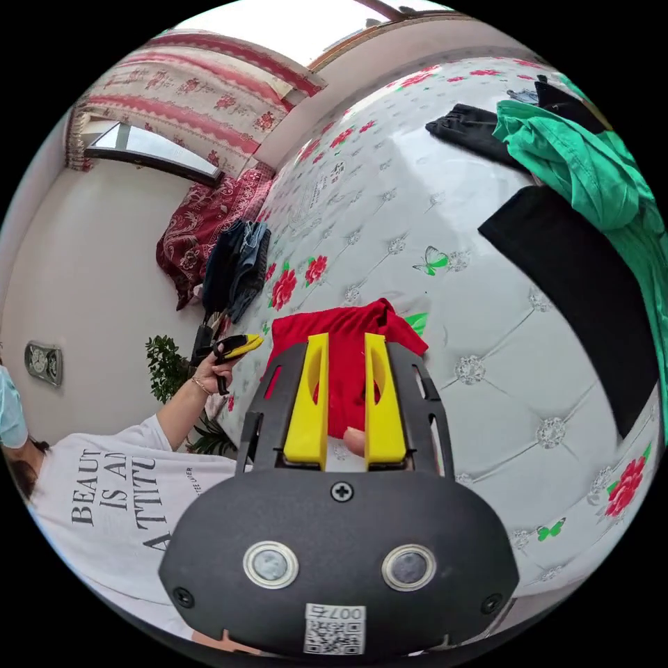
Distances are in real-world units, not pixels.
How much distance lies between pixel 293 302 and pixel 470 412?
0.44 m

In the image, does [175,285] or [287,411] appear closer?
[287,411]

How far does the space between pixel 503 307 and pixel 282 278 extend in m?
0.57

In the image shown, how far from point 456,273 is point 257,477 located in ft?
0.89

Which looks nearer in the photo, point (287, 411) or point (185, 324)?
point (287, 411)

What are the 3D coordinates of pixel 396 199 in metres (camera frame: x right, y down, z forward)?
(0.119, -0.273, 0.305)

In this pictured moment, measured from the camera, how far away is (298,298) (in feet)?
1.56

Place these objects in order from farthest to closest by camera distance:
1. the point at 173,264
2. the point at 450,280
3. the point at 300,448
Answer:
the point at 173,264 > the point at 450,280 > the point at 300,448

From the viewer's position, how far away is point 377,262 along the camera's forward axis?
31.2 centimetres

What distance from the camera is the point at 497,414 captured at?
14.9 centimetres

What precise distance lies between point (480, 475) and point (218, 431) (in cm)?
166.6

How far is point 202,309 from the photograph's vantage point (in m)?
1.36

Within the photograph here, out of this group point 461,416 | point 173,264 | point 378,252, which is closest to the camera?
point 461,416

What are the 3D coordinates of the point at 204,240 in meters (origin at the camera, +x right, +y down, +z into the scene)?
(-0.843, -0.655, 0.995)

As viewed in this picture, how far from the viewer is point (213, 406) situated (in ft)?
2.70

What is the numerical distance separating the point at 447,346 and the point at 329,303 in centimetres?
24.1

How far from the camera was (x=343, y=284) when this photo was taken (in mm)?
364

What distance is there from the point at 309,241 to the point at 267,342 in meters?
0.32

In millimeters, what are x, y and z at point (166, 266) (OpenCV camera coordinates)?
(-1325, -594, 1118)

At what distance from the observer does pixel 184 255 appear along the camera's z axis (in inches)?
39.12

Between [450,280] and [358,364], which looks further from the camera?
[358,364]

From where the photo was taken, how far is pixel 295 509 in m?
0.04

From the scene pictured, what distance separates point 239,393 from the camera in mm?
663
